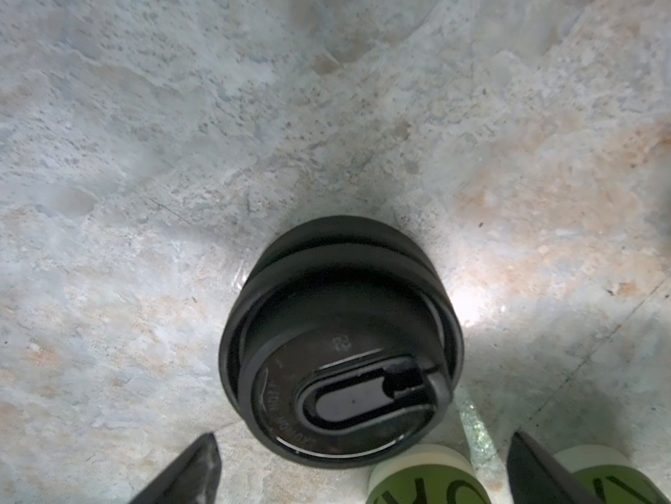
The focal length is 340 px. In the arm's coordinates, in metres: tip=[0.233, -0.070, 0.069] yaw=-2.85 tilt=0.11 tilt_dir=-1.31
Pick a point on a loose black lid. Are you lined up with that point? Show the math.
Loose black lid: at (341, 348)
Going straight down, the gripper lands at: (359, 393)
Gap right in the image ≈ -0.006 m
Gap up in the image ≈ 0.018 m
Image right, in the arm's axes = (cos(yaw), sin(yaw)) = (cos(-2.85), sin(-2.85)) = (-0.958, -0.287)
Image up, in the arm's axes = (-sin(yaw), cos(yaw)) = (0.287, -0.958)
Move = gap right * image right + gap up * image up = -0.006 * (-0.958, -0.287) + 0.018 * (0.287, -0.958) = (0.011, -0.016) m
New position = tip + move = (0.233, -0.070) + (0.011, -0.016) = (0.244, -0.086) m
Length of the move = sqrt(0.011^2 + (-0.016)^2) = 0.019 m
Lined up (within 0.02 m)? 0.019 < 0.02, so yes
